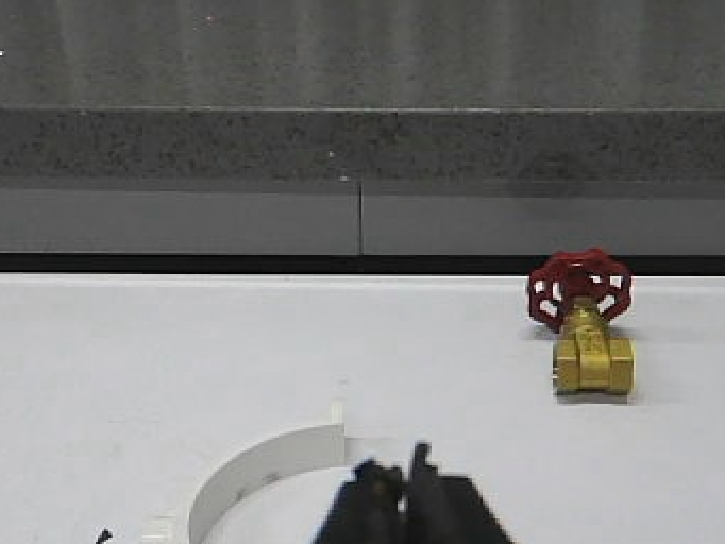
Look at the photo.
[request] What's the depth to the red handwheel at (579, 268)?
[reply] Around 505mm.
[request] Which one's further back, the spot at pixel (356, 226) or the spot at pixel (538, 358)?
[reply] The spot at pixel (356, 226).
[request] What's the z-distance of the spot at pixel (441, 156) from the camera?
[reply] Around 566mm.
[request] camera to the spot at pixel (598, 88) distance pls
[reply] Around 580mm.
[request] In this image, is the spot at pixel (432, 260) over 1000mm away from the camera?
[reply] No.
